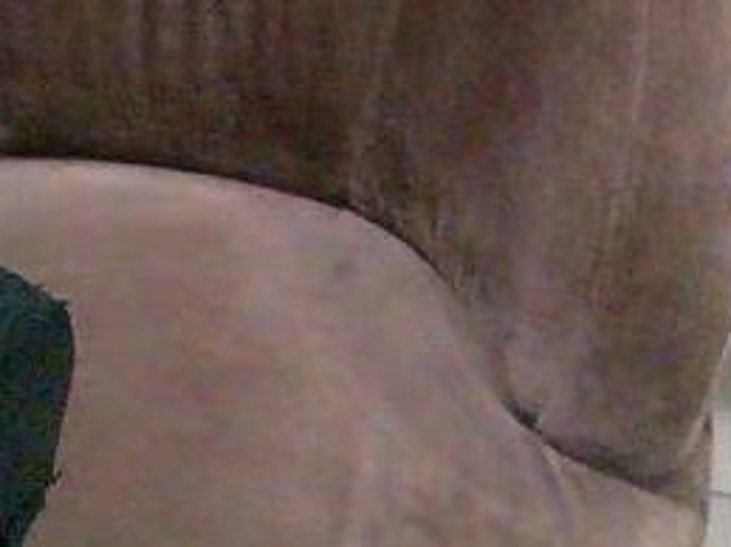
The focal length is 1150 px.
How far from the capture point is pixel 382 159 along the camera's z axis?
0.799 meters

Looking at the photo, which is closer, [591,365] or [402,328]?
[591,365]

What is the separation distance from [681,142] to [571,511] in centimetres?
21.8

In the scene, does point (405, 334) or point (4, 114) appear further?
point (4, 114)

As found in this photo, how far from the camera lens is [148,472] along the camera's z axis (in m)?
0.619

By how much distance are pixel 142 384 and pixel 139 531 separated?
4.15 inches

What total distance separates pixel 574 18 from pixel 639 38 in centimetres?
4.9

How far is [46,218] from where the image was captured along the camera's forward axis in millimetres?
818

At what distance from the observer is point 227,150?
2.817 ft

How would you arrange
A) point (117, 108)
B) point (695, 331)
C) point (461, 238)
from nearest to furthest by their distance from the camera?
1. point (695, 331)
2. point (461, 238)
3. point (117, 108)

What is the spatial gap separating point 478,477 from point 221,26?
1.223ft

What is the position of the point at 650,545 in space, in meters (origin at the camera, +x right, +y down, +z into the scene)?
(0.160, 0.152, 0.652)

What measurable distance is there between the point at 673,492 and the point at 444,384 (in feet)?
0.485

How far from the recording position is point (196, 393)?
2.185ft

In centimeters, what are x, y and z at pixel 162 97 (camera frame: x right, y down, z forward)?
(-15.2, -13.2, 84.9)

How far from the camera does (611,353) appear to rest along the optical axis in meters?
0.607

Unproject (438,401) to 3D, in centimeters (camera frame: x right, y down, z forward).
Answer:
(4.4, 7.8, 70.1)

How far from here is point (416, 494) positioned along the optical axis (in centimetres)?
63.3

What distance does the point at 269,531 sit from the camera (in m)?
0.595

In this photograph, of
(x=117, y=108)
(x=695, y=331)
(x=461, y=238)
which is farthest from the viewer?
(x=117, y=108)

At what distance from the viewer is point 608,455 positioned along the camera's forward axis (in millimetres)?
642

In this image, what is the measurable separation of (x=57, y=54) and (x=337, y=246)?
26.1cm

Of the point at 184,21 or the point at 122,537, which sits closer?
the point at 122,537
